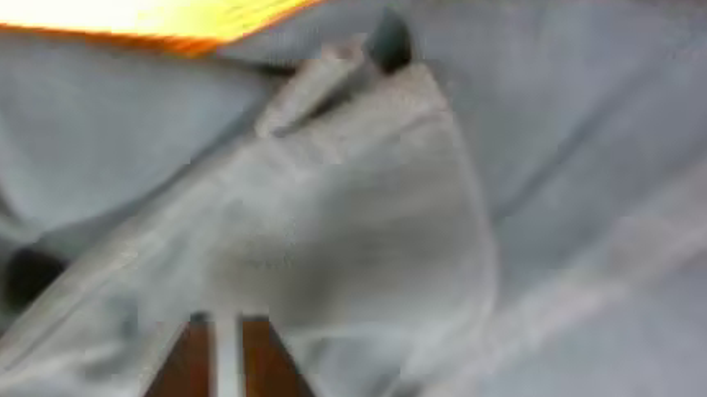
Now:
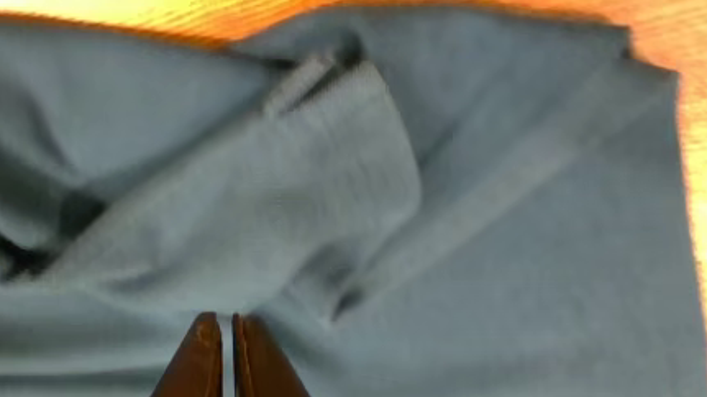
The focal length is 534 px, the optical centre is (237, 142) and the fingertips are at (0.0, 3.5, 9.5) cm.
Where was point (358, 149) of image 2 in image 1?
[400, 193]
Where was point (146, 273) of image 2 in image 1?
[121, 352]
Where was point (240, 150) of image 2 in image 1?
[224, 186]
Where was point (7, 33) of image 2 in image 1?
out of view
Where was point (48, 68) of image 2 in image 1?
out of view
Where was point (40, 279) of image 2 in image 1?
out of view
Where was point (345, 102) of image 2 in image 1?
[379, 122]
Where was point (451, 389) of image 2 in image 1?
out of view
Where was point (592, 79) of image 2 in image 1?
out of view
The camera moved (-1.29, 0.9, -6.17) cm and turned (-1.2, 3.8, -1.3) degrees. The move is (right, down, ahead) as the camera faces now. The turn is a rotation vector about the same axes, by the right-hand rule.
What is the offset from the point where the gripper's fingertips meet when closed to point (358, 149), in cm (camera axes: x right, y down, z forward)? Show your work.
In image 1: (400, 193)
Lens distortion: small
Corrected for the turn = (400, 193) rotated by (1.2, -3.8, 1.3) degrees = (361, 184)
Disparity in y = 184 - 149 = 35 px
Pixels from centre = 184 - 142 = 42 px
Depth = (focal length · move down - pixels from centre · move ahead) / disparity = (534 · 0.9 - 42 · (-6.17)) / 35 = (480.6 - (-259.14)) / 35 = 739.74 / 35 = 21.1 cm
Right of the camera = (x - centre x) · depth / focal length = (358 - 237) · 21.1 / 534 = 4.8 cm
Down from the camera = (y - centre y) · depth / focal length = (149 - 142) · 21.1 / 534 = 0.3 cm
From the fingertips = (right, down, depth) - fingertips = (4.8, 0.3, 21.1) - (0.0, 3.5, 9.5) = (4.8, -3.2, 11.6) cm
Between the fingers? no
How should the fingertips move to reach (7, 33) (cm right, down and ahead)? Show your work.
In image 1: out of view, so can't triangulate
Depth by eye ≈ 22.8 cm
Right of the camera = (x - centre x) · depth / focal length = (7 - 237) · 22.8 / 534 = -9.8 cm
Down from the camera = (y - centre y) · depth / focal length = (33 - 142) · 22.8 / 534 = -4.7 cm
From the fingertips = (right, down, depth) - fingertips = (-9.8, -4.7, 22.8) - (0.0, 3.5, 9.5) = (-9.8, -8.2, 13.3) cm
Between the fingers? no
